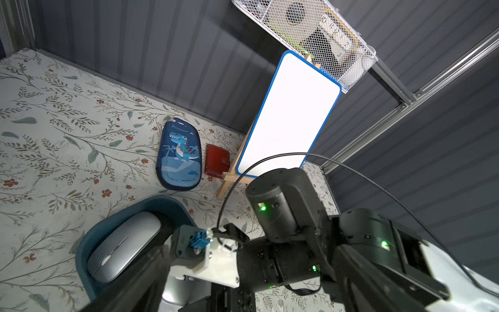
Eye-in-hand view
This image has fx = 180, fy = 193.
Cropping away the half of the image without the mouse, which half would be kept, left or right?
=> left
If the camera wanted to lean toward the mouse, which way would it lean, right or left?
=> left
